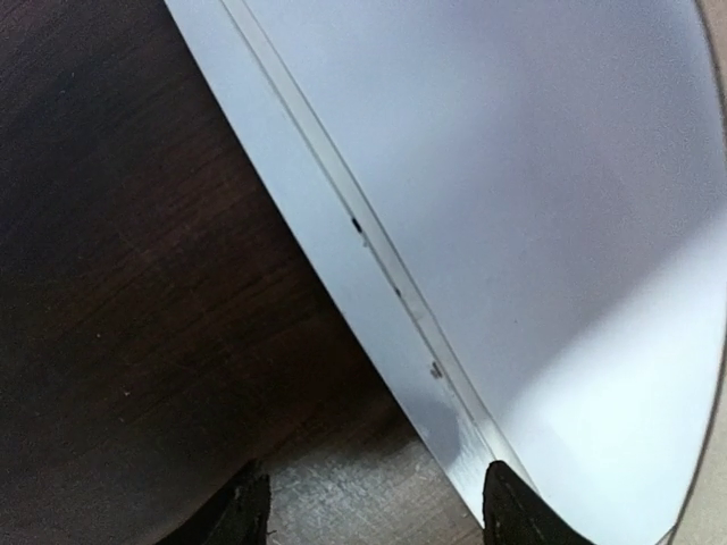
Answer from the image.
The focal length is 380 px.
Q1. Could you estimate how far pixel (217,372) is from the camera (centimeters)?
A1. 10.7 cm

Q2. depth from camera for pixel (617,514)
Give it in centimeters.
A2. 13.1 cm

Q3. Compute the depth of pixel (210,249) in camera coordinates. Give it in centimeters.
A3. 10.6 cm

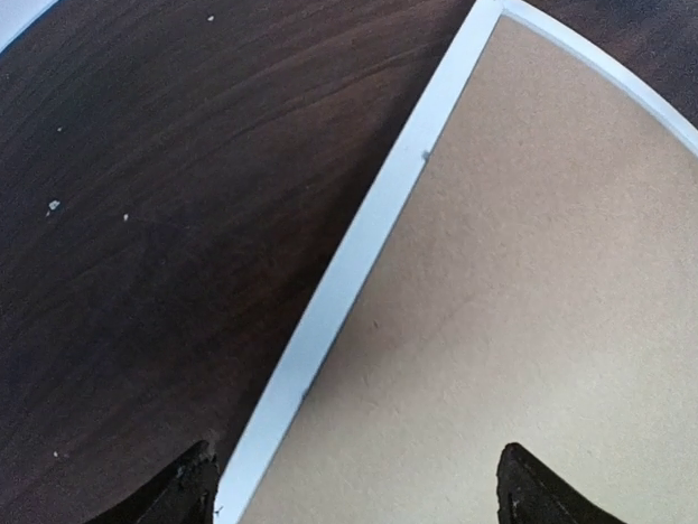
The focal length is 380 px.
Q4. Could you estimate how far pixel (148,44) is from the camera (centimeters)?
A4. 17.7 cm

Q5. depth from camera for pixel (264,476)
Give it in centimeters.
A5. 15.2 cm

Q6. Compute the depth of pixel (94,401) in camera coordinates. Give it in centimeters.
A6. 15.6 cm

